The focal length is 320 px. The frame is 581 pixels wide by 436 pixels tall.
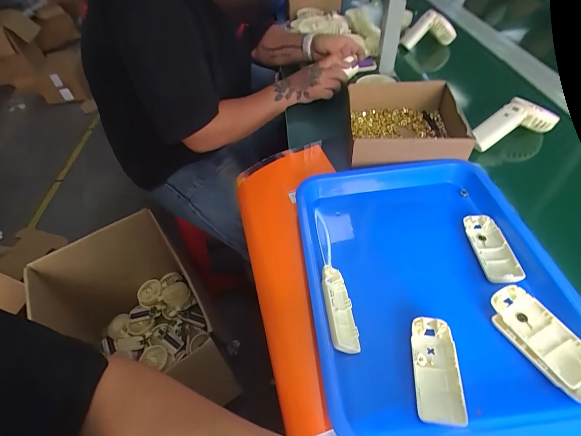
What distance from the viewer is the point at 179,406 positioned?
0.920ft

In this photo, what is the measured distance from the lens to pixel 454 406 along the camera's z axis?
0.323 m

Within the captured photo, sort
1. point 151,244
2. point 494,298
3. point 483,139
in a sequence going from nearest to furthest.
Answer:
point 494,298
point 483,139
point 151,244

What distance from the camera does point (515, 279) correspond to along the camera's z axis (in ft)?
1.320

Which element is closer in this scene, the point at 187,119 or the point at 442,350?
the point at 442,350

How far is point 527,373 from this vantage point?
347 mm

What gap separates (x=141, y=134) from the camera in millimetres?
756

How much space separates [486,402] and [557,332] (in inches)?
4.34

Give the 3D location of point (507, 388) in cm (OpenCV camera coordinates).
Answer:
(23.4, 18.4, 34.5)

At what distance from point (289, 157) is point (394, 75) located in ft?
1.335

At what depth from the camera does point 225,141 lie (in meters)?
0.698

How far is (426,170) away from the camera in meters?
0.529

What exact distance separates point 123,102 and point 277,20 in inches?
18.91

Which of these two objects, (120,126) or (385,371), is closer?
(385,371)

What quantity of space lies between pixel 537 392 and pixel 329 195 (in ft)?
1.166

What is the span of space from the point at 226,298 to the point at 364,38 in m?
0.905

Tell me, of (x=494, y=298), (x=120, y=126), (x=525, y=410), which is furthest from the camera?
(x=120, y=126)

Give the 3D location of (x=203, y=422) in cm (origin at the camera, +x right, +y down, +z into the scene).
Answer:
(-7.0, 16.3, 25.5)

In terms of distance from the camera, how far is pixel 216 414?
264mm

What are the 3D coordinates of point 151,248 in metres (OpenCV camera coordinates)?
(-0.492, 0.109, 1.133)

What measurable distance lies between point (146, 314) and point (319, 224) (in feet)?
2.804

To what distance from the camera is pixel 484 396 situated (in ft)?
1.113

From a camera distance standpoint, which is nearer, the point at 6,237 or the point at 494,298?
the point at 494,298
